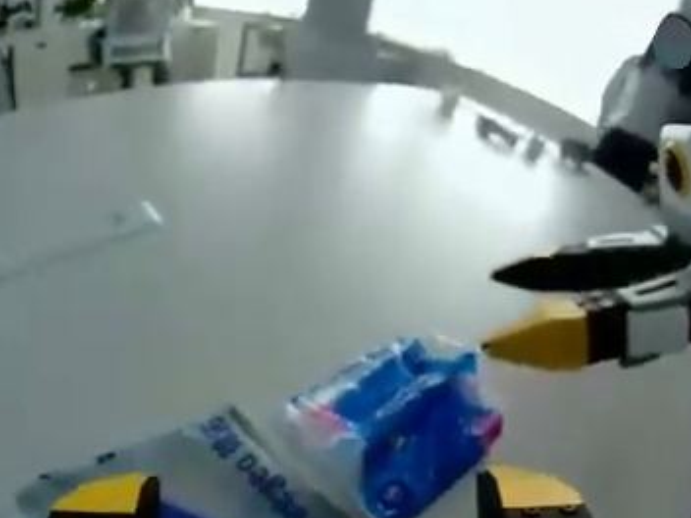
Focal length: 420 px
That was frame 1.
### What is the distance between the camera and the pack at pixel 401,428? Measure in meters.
Roughly 0.243 meters from the viewpoint.

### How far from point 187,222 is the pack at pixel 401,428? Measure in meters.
It comes to 0.294 meters.

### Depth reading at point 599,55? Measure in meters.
1.600 meters, roughly.

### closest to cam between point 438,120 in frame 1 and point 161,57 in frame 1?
Point 438,120 in frame 1 is closest.

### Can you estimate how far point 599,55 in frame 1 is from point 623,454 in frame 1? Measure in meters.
2.042 meters

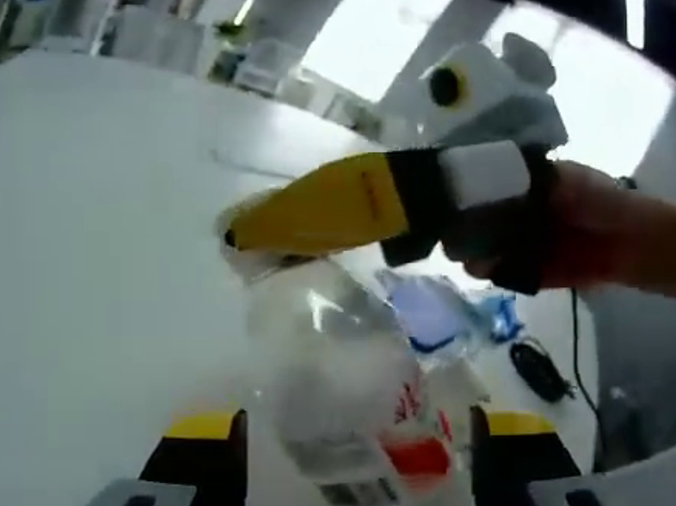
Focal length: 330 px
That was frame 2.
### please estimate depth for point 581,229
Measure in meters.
The depth is 0.138 meters.

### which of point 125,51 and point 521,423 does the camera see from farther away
Point 125,51 is further away.

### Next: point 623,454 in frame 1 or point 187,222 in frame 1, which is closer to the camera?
Point 623,454 in frame 1, by the look of it.

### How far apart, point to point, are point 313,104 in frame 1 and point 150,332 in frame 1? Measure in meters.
Roughly 0.767 meters.

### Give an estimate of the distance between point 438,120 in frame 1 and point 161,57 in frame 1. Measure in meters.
Around 2.308 meters.

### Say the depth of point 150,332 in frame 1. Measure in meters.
Approximately 0.277 meters.

